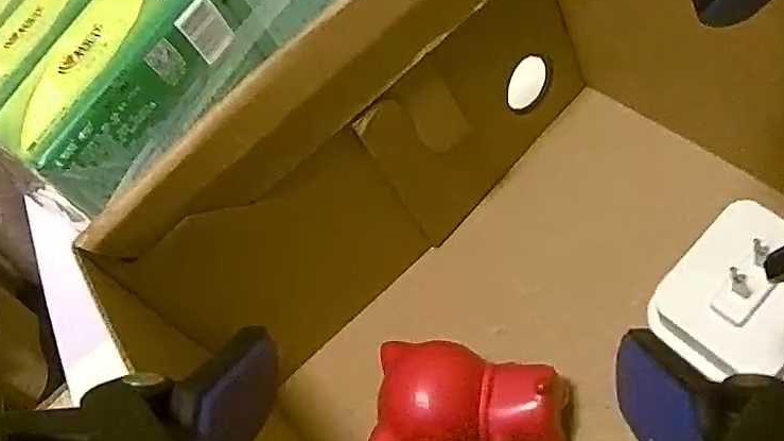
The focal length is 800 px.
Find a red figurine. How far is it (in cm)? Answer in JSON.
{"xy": [448, 406], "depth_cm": 25.8}
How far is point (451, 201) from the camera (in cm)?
34.1
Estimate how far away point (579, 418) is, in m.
0.279
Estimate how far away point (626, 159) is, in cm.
34.0
